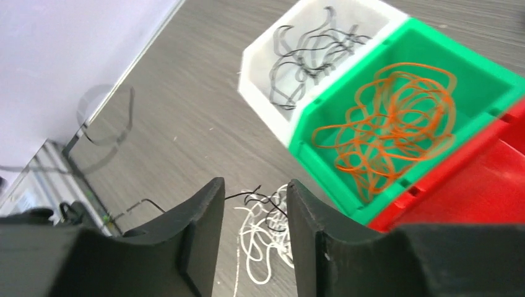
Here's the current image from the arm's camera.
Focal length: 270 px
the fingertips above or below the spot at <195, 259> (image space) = above
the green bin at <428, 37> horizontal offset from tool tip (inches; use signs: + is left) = -6.4
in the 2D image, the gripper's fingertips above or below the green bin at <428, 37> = below
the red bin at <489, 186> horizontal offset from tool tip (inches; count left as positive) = -8.9
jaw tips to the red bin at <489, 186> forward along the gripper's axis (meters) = 0.056
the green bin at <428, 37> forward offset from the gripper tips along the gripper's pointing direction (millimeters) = 159
